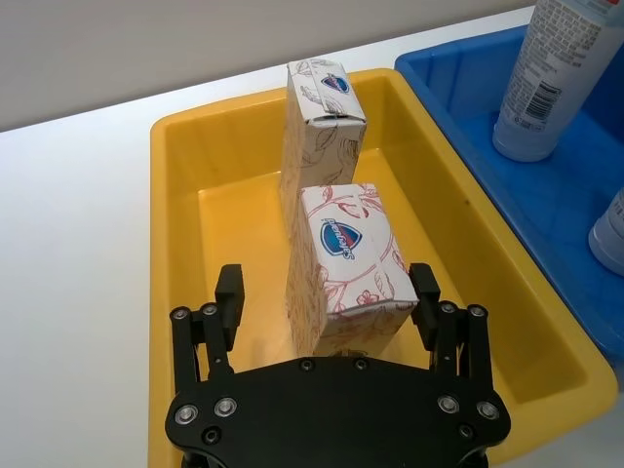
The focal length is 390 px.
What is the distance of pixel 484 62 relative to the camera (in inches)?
11.51

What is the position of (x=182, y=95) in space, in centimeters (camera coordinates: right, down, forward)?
(-12.9, -14.0, 38.3)

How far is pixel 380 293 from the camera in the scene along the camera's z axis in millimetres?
133

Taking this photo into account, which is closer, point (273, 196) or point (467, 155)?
point (467, 155)

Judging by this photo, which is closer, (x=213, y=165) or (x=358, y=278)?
(x=358, y=278)

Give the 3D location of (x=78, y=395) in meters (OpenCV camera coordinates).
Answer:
(-0.137, 0.095, 0.223)

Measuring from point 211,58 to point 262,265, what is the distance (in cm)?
24.3

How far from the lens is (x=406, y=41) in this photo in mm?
419

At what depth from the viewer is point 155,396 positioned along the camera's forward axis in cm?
15.4

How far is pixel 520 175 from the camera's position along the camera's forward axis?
291 mm

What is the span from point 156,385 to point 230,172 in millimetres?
179

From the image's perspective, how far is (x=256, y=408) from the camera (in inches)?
4.14

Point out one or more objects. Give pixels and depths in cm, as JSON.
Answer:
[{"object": "smaller cream-yellow carton", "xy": [321, 117], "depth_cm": 19.1}, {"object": "shallow yellow plastic tray", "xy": [176, 205], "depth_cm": 23.5}]

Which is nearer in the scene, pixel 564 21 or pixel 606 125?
pixel 564 21

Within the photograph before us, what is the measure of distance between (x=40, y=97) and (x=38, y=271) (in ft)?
0.600

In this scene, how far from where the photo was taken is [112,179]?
1.060ft

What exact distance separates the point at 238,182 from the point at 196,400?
218 millimetres

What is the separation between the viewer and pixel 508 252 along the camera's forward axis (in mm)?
180
